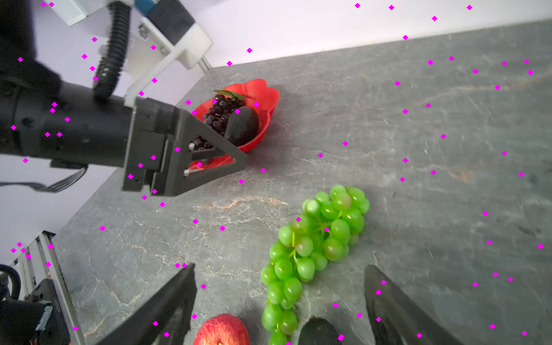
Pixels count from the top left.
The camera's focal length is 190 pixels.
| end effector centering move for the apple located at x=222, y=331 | Left by 2.1 in / down by 5.1 in. |
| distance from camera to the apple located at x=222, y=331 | 7.4 in. |
